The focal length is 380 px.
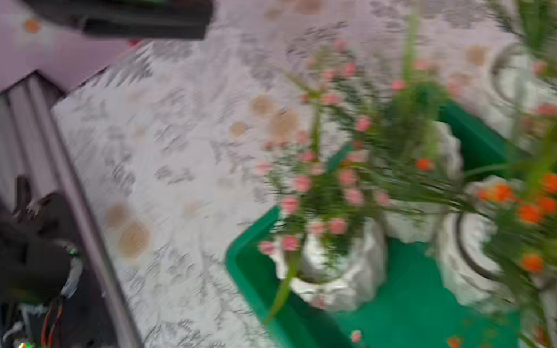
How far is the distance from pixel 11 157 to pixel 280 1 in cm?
39.9

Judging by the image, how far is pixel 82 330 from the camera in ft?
1.399

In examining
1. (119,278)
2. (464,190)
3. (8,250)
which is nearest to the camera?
(464,190)

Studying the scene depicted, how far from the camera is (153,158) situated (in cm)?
51.4

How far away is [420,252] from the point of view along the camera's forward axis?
0.345m

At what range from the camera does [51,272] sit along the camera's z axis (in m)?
0.428

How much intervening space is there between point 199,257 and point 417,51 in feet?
1.100

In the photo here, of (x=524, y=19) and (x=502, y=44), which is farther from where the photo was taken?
(x=502, y=44)

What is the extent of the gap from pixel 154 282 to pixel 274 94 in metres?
0.241

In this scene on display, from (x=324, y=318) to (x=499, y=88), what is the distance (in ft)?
0.927

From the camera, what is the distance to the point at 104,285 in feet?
1.488

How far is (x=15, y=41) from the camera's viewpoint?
62.3 cm

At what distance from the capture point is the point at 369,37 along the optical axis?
0.487m

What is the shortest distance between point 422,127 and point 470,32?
248 millimetres

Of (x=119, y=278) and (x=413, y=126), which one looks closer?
(x=413, y=126)

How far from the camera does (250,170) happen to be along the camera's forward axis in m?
0.459

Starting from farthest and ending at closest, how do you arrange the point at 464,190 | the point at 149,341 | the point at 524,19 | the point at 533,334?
1. the point at 149,341
2. the point at 524,19
3. the point at 464,190
4. the point at 533,334

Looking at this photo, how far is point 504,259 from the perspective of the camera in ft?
0.702

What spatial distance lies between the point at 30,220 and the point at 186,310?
0.221 meters

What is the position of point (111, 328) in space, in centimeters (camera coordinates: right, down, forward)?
(-16.0, 14.6, 42.4)

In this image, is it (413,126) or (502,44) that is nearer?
(413,126)

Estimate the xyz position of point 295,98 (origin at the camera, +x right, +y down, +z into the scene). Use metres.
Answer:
(0.025, -0.085, 0.483)

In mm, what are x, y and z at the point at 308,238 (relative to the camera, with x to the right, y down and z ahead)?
(25, 46, 293)
